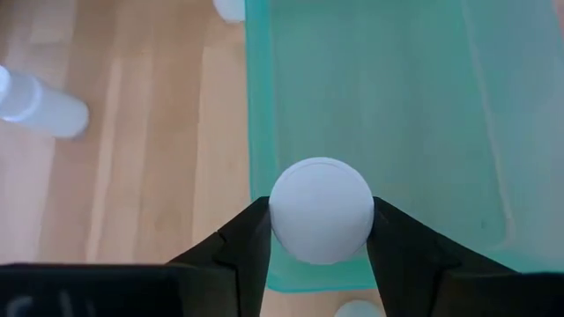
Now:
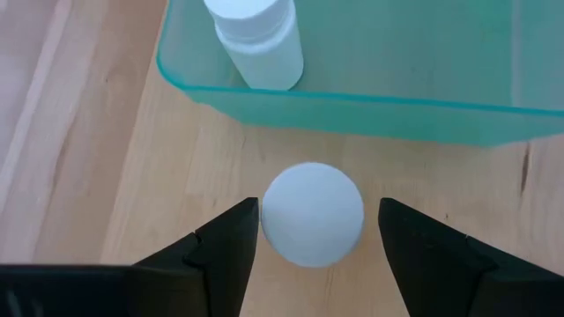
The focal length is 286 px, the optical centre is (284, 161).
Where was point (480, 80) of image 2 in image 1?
[466, 194]
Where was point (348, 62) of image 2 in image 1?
hidden
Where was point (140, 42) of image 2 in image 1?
[179, 187]
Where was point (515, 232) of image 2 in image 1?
out of view
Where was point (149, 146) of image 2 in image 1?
hidden
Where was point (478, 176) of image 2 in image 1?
hidden
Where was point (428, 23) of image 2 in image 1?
[418, 148]
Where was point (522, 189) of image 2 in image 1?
hidden
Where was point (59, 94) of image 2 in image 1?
[115, 242]
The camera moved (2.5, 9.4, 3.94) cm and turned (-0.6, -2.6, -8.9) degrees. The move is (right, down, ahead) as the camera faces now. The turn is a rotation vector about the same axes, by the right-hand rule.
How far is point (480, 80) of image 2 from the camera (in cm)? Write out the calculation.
Same point in image 1: (466, 194)
Lens distortion: small
With the camera's turn undone = (466, 194) rotated by (0.6, 2.6, 8.9) degrees = (477, 221)
Disparity in y = 221 - 80 = 141 px
Pixels from centre = 221 - 161 = 60 px
Depth = (focal length * move down - pixels from centre * move ahead) / disparity = (286 * 9.4 - 60 * 3.94) / 141 = (2688.4 - 236.4) / 141 = 2452 / 141 = 17.4 cm
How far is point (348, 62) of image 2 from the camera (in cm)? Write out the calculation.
Same point in image 1: hidden, so can't triangulate
Depth by eye ≈ 18.4 cm
